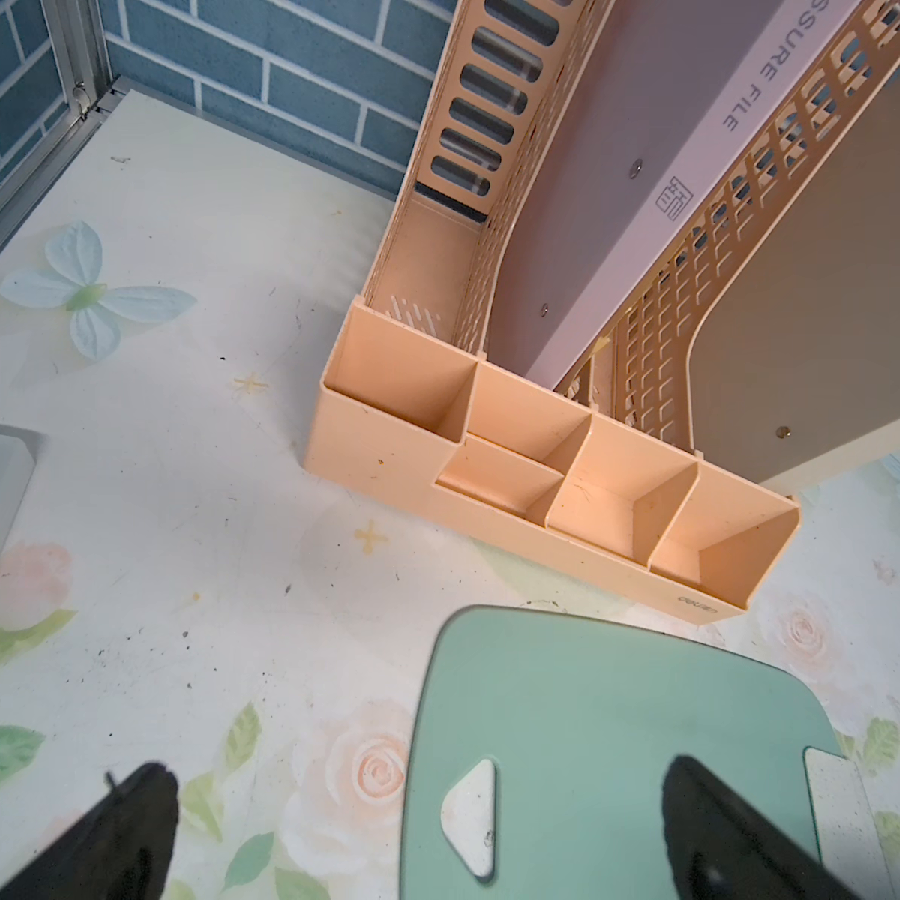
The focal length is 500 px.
gap between jaw tips and the pale green board @ column 580, row 701? Reply in plain English.
Answer: Close to 281 millimeters.
